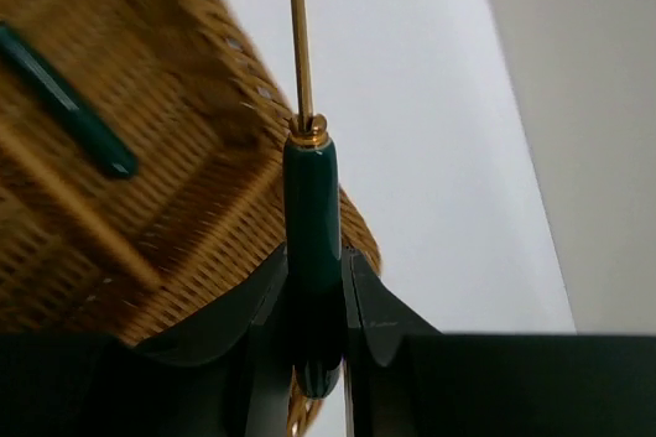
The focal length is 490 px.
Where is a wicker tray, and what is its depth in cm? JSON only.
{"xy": [52, 245], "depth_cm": 22.0}
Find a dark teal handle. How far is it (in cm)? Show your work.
Location: (109, 154)
Opposite edges: (48, 110), (72, 87)
Apparent size = √((72 − 48)² + (110 − 87)²) = 33 px
Physical size ≈ 1.4 cm
Depth = focal length × physical size ÷ apparent size = 490 × 1.4 ÷ 33 = 20.8 cm
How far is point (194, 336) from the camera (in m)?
0.079
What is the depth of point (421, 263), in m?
0.458
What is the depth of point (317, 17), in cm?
33.5
